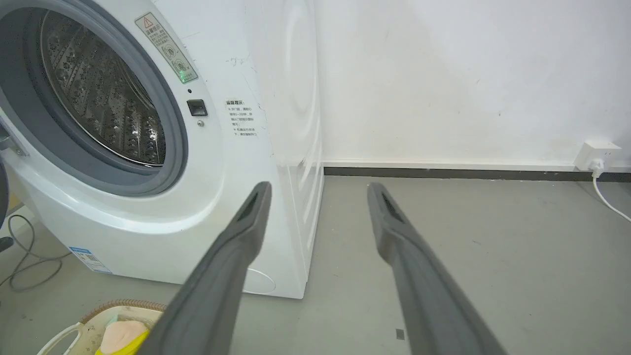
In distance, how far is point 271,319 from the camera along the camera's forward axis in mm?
556

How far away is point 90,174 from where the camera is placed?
0.445 m

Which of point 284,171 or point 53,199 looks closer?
point 284,171

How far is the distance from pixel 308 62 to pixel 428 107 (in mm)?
429

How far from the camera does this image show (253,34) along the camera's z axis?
0.250m

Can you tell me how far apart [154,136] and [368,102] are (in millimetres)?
662

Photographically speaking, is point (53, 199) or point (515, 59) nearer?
point (53, 199)

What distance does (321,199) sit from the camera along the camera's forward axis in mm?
852

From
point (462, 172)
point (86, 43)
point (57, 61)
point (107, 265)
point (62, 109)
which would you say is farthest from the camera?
point (462, 172)

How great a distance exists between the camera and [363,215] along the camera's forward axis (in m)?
0.789

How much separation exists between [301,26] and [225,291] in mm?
530

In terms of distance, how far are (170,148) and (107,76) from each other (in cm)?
49.2

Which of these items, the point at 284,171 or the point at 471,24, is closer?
the point at 284,171

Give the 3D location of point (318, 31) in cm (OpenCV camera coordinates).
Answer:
(1.4, -40.7, 67.9)

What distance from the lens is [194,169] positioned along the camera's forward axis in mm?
388

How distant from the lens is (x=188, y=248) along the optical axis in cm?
49.6

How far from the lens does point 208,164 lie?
377 mm

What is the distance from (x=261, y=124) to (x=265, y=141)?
2.4cm

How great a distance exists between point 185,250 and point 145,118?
1.503 ft

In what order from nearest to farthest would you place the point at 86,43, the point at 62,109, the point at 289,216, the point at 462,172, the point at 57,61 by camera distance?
the point at 289,216 → the point at 62,109 → the point at 57,61 → the point at 86,43 → the point at 462,172

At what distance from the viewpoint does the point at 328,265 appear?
25.95 inches

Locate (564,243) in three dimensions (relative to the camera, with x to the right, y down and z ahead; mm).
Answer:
(699, 189, 642)

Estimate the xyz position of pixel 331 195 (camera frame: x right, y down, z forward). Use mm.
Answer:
(62, 73, 875)
